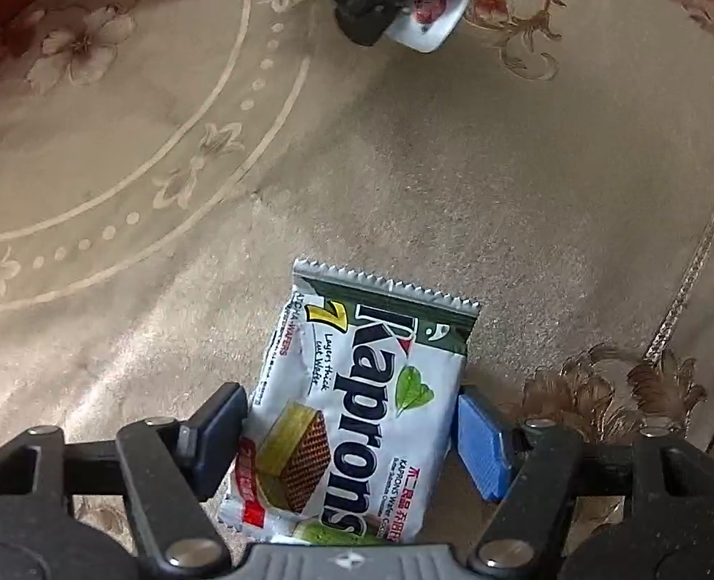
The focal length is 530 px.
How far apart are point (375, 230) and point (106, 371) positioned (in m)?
0.10

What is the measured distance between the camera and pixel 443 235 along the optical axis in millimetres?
178

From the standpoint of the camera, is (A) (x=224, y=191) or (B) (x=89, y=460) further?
(A) (x=224, y=191)

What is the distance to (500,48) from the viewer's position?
0.20 m

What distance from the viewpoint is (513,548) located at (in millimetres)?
63

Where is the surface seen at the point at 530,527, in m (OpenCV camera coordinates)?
(0.025, 0.034, 0.067)

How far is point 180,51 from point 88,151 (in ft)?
0.19

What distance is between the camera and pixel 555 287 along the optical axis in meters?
0.17

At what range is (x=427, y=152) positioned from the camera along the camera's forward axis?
0.609 feet

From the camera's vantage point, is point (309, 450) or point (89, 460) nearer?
point (89, 460)

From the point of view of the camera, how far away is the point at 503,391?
16.4 centimetres

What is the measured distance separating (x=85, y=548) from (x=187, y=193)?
0.14m

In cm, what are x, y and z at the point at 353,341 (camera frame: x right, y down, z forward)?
(-0.1, 1.3, 14.0)

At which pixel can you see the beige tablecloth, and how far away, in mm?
(131, 205), 179 mm

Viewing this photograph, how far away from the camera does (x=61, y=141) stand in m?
0.19

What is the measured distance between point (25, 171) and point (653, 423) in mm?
258

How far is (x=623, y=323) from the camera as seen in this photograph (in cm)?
17.1

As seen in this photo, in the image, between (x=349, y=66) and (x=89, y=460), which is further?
(x=349, y=66)
